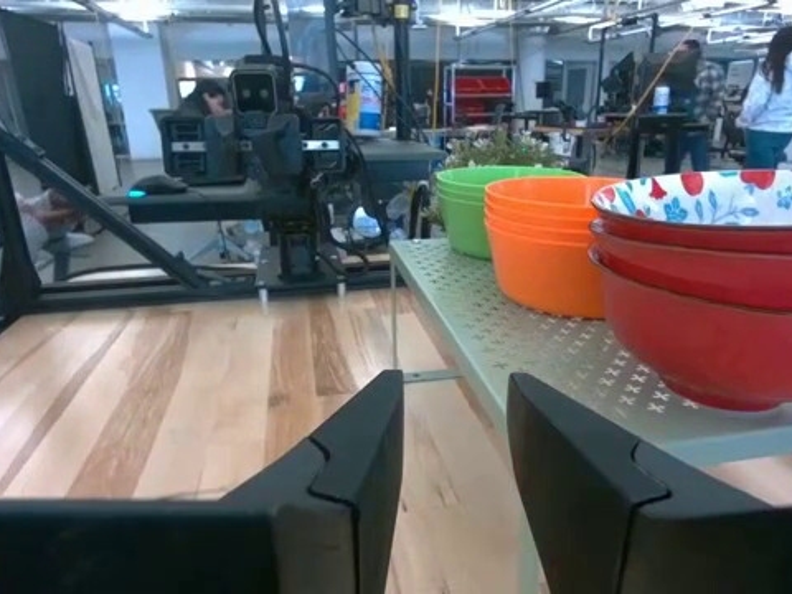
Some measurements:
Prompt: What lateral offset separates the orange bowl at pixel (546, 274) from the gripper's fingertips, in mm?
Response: 72mm to the right

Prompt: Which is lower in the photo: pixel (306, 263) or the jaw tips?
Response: the jaw tips

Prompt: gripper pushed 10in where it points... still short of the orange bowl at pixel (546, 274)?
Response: no

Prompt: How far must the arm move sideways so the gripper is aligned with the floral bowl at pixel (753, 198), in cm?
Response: 15.5cm to the right

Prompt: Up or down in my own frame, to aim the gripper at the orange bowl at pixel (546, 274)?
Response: down

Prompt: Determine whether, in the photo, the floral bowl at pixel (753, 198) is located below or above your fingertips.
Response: above

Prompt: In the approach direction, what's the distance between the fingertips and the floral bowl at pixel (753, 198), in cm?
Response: about 15.7cm

